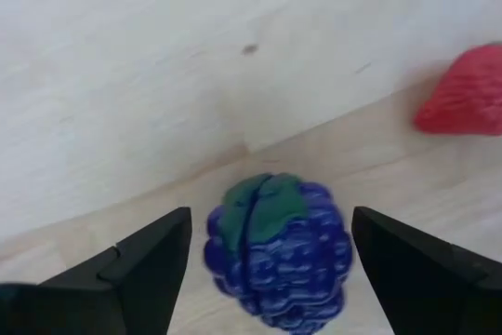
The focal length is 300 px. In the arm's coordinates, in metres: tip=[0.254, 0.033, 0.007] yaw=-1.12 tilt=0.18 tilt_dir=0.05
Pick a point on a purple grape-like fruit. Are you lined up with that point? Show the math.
Purple grape-like fruit: pixel (282, 256)
Going straight down, the gripper lands at: (274, 223)
Offset right in the image ≈ -0.001 m
Offset up in the image ≈ -0.002 m
Image right, in the arm's axes = (cos(yaw), sin(yaw)) = (cos(-1.12), sin(-1.12)) = (0.436, -0.900)
Image up, in the arm's axes = (-sin(yaw), cos(yaw)) = (0.900, 0.436)
Move = offset right × image right + offset up × image up = -0.001 × (0.436, -0.900) + (-0.002) × (0.900, 0.436) = (-0.002, 0.000) m
New position = tip + move = (0.254, 0.033) + (-0.002, 0.000) = (0.252, 0.033) m
Length of the move = √((-0.002)² + 0.000²) = 0.002 m
Lined up (within 0.02 m)? 0.002 < 0.02, so yes
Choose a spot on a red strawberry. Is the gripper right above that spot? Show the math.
Red strawberry: pixel (477, 91)
Going straight down, the gripper lands at: (274, 223)
Offset right in the image ≈ 0.063 m
Offset up in the image ≈ 0.046 m
Image right, in the arm's axes = (cos(yaw), sin(yaw)) = (cos(-1.12), sin(-1.12)) = (0.436, -0.900)
Image up, in the arm's axes = (-sin(yaw), cos(yaw)) = (0.900, 0.436)
Move = offset right × image right + offset up × image up = 0.063 × (0.436, -0.900) + 0.046 × (0.900, 0.436) = (0.069, -0.037) m
New position = tip + move = (0.254, 0.033) + (0.069, -0.037) = (0.323, -0.004) m
Length of the move = √(0.069² + (-0.037)²) = 0.078 m
Lined up (within 0.02 m)? 0.078 ≥ 0.02, so no
